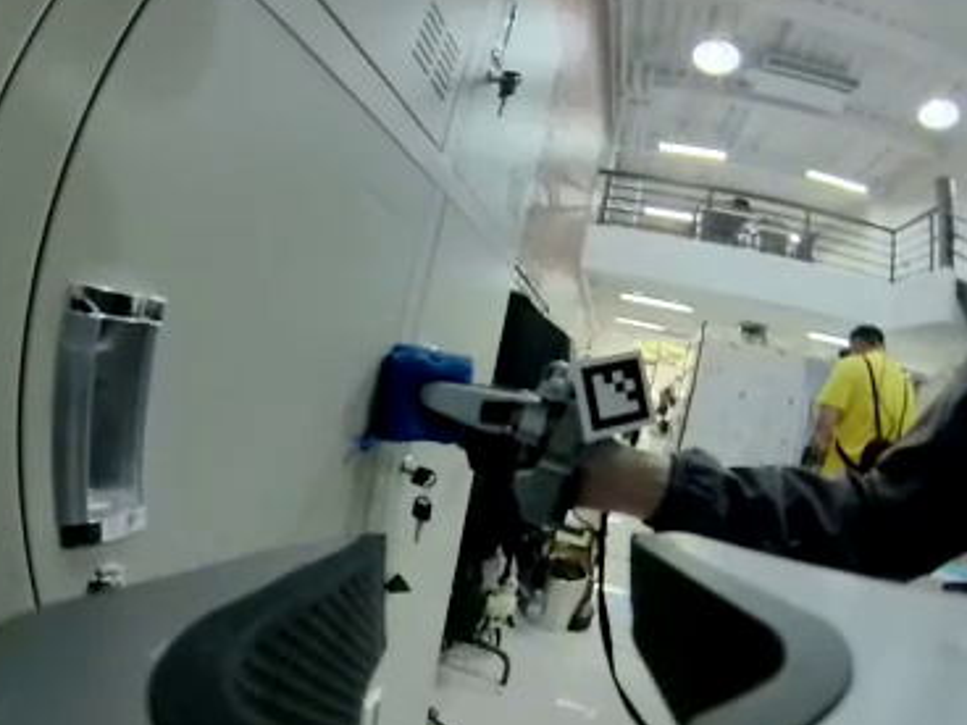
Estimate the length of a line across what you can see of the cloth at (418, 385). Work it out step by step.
True size ≈ 7.6 cm
Opposite edges: (411, 439), (424, 348)
Size in pixels = √((424 − 411)² + (439 − 348)²) = 92 px
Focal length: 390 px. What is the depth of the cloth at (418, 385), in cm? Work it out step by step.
Depth = focal length × true size ÷ size in pixels = 390 × 7.6 ÷ 92 = 32.2 cm
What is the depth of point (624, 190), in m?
4.24
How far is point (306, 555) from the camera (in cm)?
8.7
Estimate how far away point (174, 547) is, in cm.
15.4
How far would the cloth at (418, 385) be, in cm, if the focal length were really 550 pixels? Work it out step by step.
Depth = focal length × true size ÷ size in pixels = 550 × 7.6 ÷ 92 = 45.4 cm
